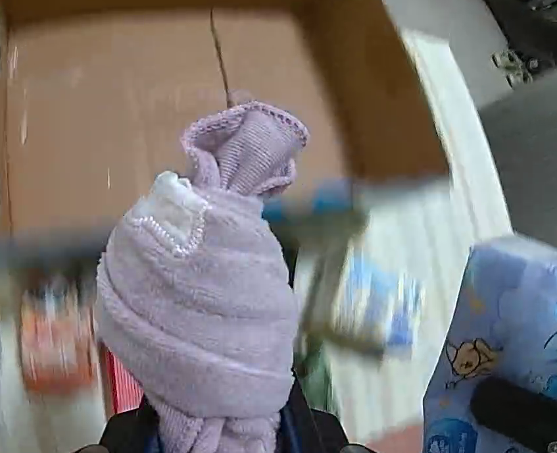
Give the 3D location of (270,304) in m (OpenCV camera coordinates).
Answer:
(-0.002, 0.016, 0.085)

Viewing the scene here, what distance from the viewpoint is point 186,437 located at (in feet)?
0.259

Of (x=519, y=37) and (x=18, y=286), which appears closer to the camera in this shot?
(x=18, y=286)

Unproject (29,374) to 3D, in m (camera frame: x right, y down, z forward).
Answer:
(-0.160, 0.095, 0.216)

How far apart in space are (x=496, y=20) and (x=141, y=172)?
104.62 inches

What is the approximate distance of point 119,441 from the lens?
2.89 inches

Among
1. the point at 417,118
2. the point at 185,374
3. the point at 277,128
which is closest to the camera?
the point at 185,374

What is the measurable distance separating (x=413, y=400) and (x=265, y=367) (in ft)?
1.008

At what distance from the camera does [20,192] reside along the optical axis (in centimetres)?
24.5

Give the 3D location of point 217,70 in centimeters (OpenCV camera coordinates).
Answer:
(-4.8, -13.5, 33.0)

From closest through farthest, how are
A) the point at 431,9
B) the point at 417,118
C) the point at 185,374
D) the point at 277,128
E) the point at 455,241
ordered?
the point at 185,374 → the point at 277,128 → the point at 417,118 → the point at 455,241 → the point at 431,9

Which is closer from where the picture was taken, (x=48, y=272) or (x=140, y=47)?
(x=48, y=272)

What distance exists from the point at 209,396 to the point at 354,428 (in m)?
0.271

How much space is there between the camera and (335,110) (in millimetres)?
354

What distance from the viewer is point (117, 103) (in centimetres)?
28.9

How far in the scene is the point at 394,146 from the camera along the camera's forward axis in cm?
29.3

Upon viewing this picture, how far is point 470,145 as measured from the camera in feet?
1.454

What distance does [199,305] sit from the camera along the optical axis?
80 millimetres

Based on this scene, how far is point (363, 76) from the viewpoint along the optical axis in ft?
1.023

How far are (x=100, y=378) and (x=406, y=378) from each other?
256 millimetres

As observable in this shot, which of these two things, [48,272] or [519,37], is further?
[519,37]

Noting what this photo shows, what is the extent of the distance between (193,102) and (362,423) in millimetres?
298

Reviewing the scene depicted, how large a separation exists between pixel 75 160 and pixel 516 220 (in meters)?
0.914
